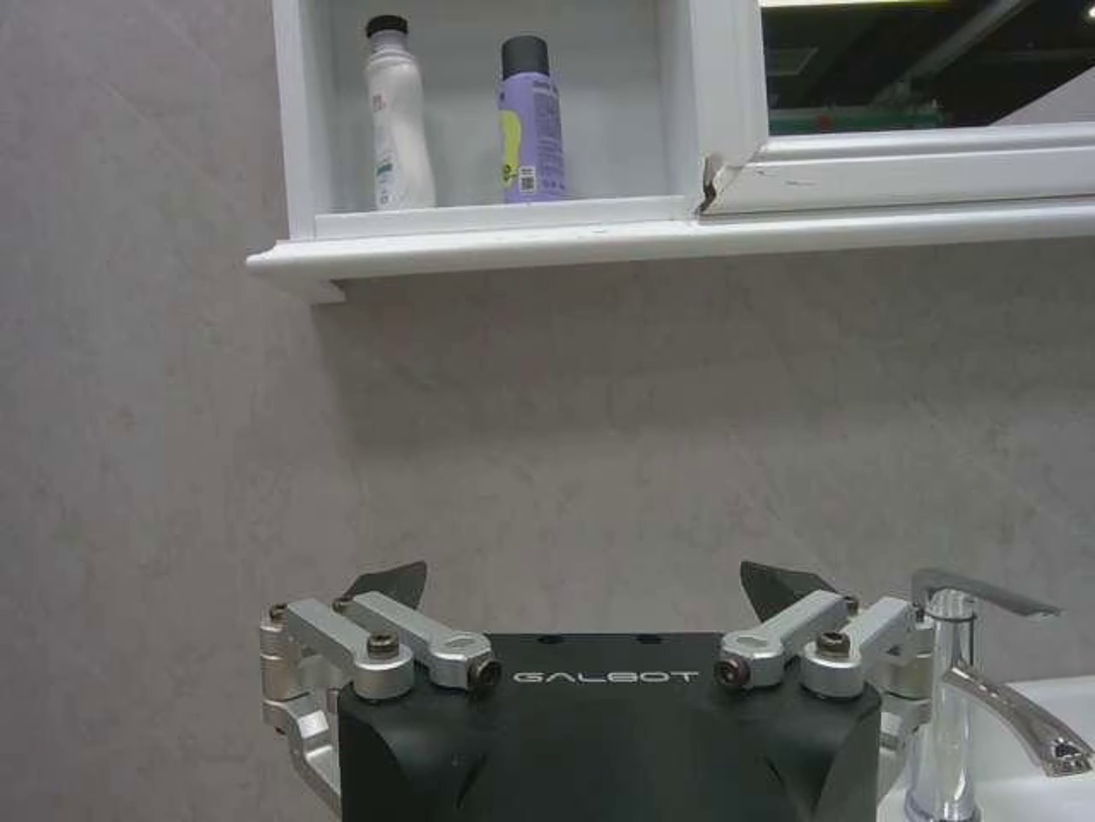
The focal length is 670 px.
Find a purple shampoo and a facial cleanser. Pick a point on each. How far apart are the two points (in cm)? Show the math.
Purple shampoo: at (529, 120), depth: about 46.5 cm
Facial cleanser: at (396, 113), depth: about 47.7 cm
Gap across the image: about 9.6 cm
Depth gap = 47.7 - 46.5 = 1.2 cm
Straight-line distance = sqrt(gap across the image^2 + depth gap^2) = sqrt(9.6^2 + 1.2^2) = 9.7 cm
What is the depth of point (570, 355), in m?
0.557
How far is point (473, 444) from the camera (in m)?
0.556
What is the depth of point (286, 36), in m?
0.444
